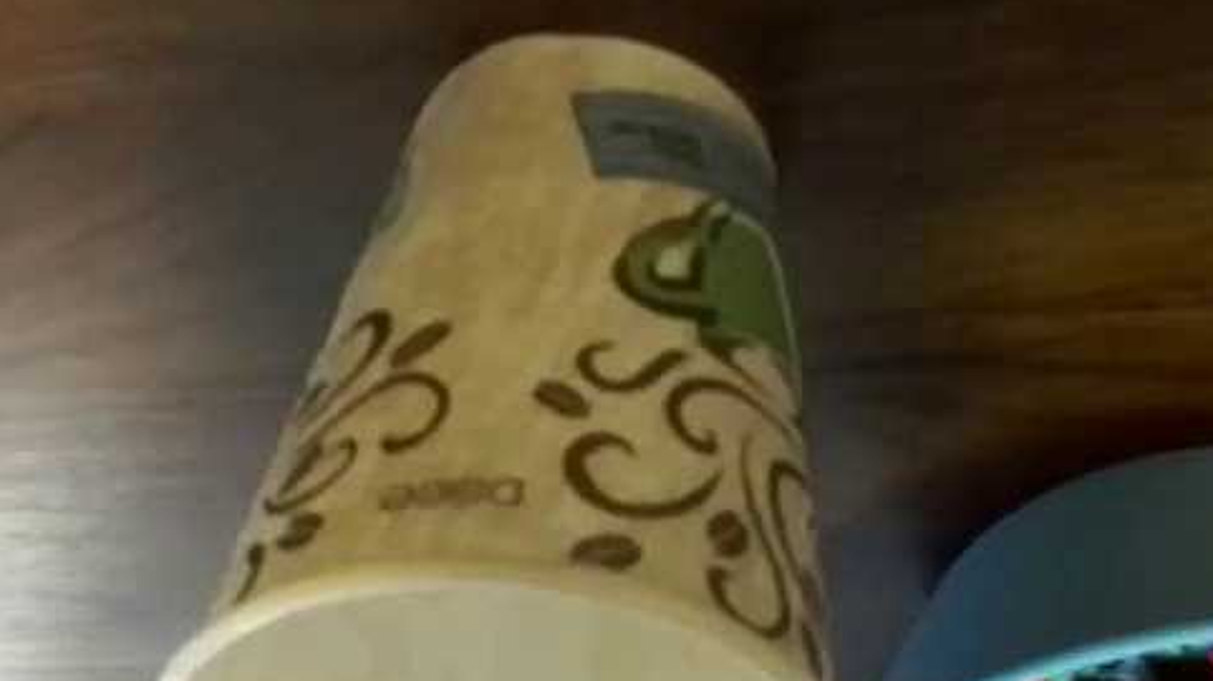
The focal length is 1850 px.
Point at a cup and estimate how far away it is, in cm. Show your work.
Location: (510, 641)
Edge pixels: (251, 511), (800, 436)
Size in the image = sqrt((800 - 251)^2 + (511 - 436)^2) = 554 px
Physical size ≈ 7.1 cm
Depth = focal length * physical size / size in the image = 1850 * 7.1 / 554 = 23.7 cm
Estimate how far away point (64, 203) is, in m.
0.310
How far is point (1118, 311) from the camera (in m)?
0.320
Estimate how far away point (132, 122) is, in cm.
29.6
